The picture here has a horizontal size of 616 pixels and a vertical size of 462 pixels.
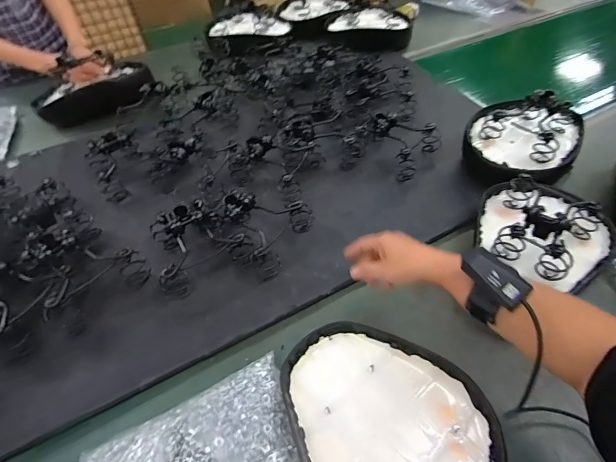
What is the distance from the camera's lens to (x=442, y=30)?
1442mm

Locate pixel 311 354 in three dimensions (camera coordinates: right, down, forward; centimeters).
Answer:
(0.7, 16.6, 51.9)

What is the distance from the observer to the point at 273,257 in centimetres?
64.5

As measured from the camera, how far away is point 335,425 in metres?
0.453

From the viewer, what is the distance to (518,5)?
4.337 ft

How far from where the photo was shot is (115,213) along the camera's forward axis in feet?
2.615

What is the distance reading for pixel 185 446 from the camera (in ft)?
1.589

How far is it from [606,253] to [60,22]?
1.417 m

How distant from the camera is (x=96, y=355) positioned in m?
0.611

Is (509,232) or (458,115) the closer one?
(509,232)

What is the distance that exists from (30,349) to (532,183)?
0.805 m

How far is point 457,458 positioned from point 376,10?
1.317m

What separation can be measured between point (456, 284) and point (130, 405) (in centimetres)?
47.6

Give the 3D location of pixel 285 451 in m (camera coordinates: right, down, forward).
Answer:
(-0.024, 0.264, 0.467)

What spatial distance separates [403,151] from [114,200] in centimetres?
58.7

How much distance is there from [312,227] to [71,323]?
40.2 centimetres

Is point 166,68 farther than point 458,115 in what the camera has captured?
Yes

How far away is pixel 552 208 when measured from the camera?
645 millimetres

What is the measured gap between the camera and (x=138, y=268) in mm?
656

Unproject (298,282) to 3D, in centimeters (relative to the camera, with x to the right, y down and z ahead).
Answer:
(-1.1, 8.5, 64.2)

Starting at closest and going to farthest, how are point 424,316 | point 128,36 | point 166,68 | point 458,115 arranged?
point 424,316
point 458,115
point 166,68
point 128,36

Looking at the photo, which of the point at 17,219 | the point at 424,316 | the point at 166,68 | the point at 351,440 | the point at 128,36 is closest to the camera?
the point at 351,440

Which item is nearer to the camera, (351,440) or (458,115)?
(351,440)
